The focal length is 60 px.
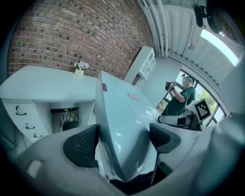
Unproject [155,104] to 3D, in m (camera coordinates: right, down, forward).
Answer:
(1.184, 0.262, 1.975)

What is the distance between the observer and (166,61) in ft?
5.859

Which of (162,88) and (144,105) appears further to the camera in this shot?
(162,88)

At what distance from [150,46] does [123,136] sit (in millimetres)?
2244

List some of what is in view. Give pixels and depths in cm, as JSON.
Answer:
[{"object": "panel", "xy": [122, 111], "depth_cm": 9.6}, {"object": "small flower pot", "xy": [79, 69], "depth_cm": 57.6}]

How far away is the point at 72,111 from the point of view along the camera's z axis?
83.3cm

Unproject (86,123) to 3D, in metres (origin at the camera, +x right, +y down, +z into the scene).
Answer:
(-0.505, 0.364, 0.671)

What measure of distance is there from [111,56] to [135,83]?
128.2cm

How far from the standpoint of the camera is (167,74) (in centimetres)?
179.7

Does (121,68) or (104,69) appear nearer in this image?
(104,69)

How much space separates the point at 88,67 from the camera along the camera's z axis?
0.755 metres

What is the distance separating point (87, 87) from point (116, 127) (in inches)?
23.02

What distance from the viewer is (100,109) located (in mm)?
97

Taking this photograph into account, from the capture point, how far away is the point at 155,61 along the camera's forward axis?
5.061 ft

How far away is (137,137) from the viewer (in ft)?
0.233

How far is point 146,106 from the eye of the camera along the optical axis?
0.149 metres

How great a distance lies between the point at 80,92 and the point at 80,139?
0.470 metres

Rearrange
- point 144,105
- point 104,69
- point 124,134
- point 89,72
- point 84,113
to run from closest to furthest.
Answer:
point 124,134
point 144,105
point 84,113
point 89,72
point 104,69
